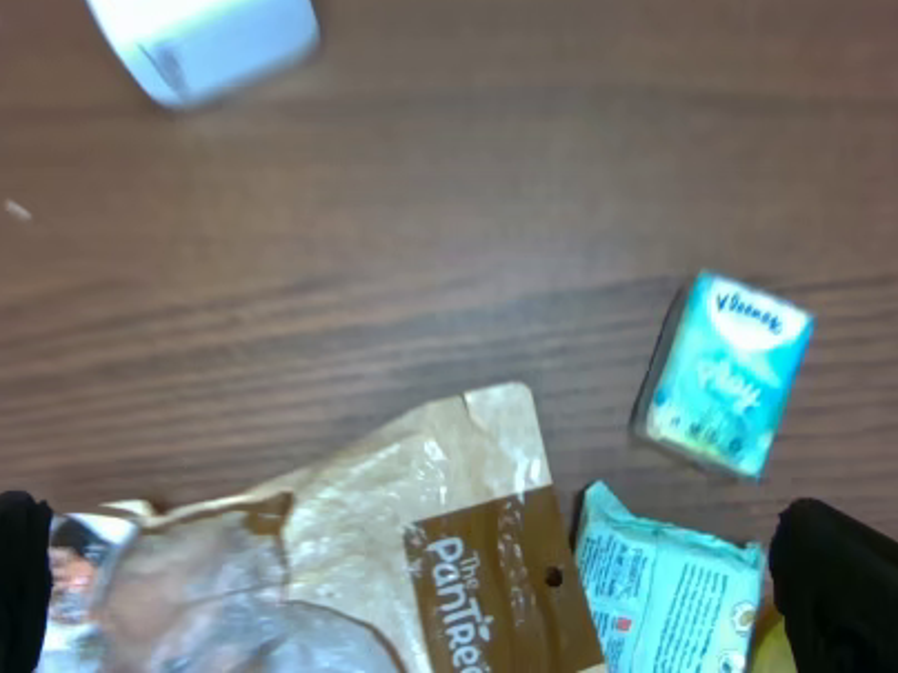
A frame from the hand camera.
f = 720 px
In a 1x2 grid whose cells are indexed by increasing x, which cell contains the teal packet seen at column 734, row 338, column 0 or column 1? column 1
Tapping the teal-and-white wipes packet seen at column 670, row 580 on its right edge sends it which way, away from the centre or toward the centre of the image? toward the centre
